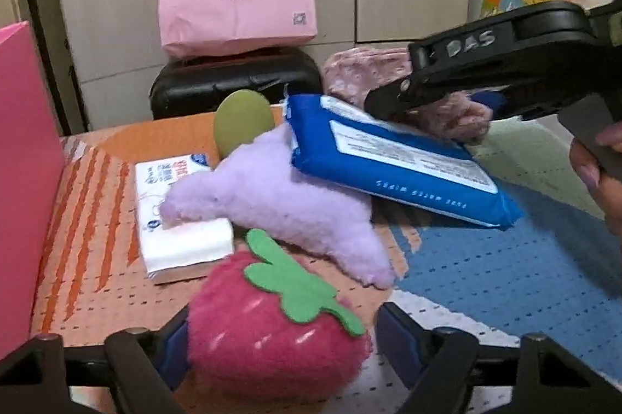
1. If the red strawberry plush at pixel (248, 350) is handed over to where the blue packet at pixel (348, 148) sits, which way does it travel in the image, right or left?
right
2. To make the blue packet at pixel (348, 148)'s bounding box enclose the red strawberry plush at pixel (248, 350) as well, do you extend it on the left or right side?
left
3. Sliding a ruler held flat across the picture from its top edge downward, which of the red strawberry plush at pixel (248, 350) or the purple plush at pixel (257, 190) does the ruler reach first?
the purple plush
